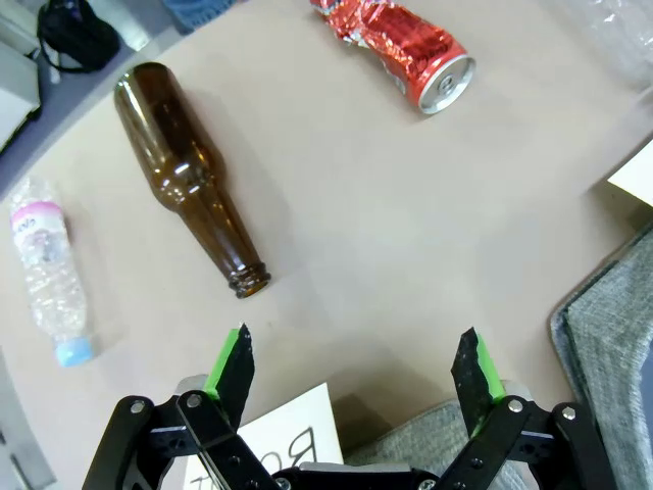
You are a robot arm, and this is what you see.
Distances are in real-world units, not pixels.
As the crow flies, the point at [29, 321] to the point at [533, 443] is 43 cm.
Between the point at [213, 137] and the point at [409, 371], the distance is 22 cm.
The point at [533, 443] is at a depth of 8 cm.
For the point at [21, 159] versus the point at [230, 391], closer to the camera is the point at [230, 391].
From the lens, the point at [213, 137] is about 27 cm away.
